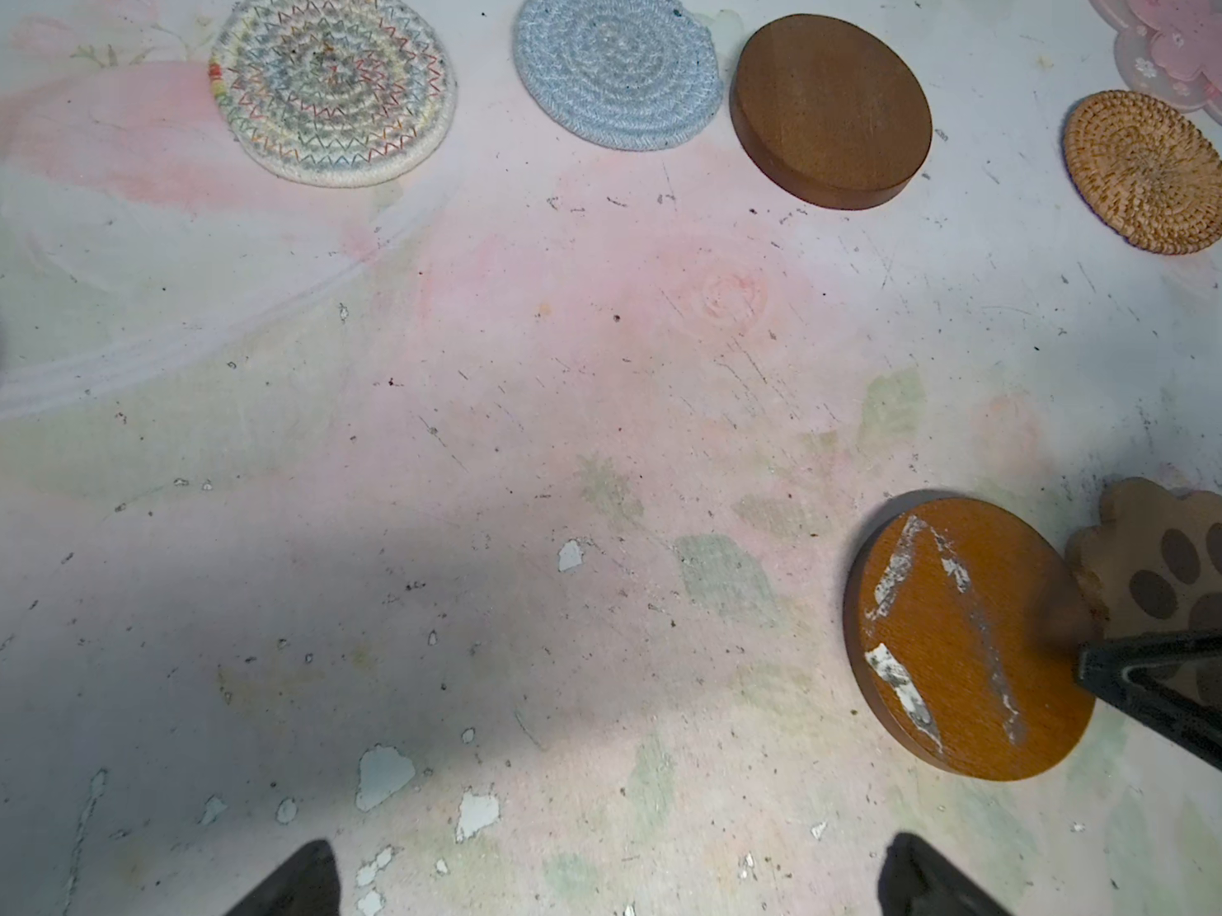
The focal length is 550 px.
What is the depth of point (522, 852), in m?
0.194
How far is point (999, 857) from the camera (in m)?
0.221
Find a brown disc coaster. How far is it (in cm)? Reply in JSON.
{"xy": [1148, 170], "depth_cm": 32.2}
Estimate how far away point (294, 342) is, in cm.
22.0
